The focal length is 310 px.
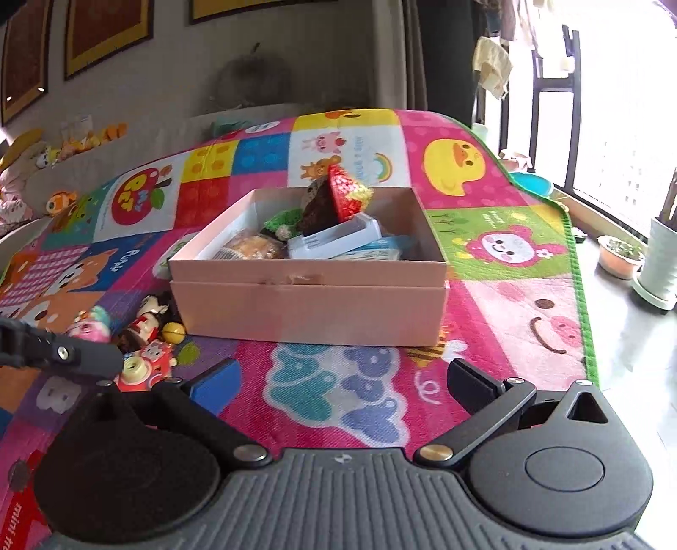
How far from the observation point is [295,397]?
18.8 cm

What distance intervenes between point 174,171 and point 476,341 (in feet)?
1.836

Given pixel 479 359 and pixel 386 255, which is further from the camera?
pixel 386 255

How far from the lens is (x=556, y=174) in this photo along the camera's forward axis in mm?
2288

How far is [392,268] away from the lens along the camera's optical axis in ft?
0.623

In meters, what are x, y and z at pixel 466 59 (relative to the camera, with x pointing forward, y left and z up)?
(0.852, -0.441, 0.810)

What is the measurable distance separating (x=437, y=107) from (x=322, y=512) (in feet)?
3.665

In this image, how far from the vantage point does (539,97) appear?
2.247 meters

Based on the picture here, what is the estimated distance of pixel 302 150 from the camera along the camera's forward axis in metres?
0.501

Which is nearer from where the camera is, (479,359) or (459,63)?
(479,359)

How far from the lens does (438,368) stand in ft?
0.668

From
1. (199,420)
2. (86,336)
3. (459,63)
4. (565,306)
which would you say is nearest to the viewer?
(199,420)

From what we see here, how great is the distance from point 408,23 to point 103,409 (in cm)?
103.0

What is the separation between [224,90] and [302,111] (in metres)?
0.381

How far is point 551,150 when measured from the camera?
7.467ft

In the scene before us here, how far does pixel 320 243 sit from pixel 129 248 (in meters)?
0.344

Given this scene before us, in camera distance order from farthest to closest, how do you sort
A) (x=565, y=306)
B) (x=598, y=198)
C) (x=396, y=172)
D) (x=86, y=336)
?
(x=598, y=198)
(x=396, y=172)
(x=565, y=306)
(x=86, y=336)

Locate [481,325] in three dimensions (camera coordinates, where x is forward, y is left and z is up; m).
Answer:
(0.241, -0.113, -0.032)

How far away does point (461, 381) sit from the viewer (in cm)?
10.8

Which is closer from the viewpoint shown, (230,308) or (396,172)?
(230,308)

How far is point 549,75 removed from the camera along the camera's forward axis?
1.949m

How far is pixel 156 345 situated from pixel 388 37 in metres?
0.936

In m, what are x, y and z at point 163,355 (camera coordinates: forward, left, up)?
(0.191, 0.126, -0.048)
